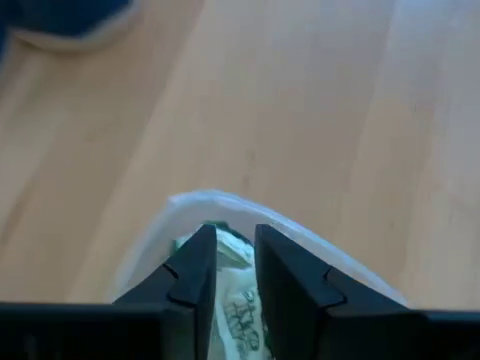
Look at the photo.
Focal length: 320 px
Operator: Checking alignment with the dark blue mug: does the arm go left or right? Format: JSON
Robot: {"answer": "left"}
Operator: if the hand moves 8cm straight ahead, does it still fall short of the dark blue mug
Format: JSON
Robot: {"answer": true}
Operator: How far should the fingers shift up or down, in the wrist frame, to be in line with the dark blue mug (cm)? Format: JSON Use signs: + is down.
Robot: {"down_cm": -8.2}
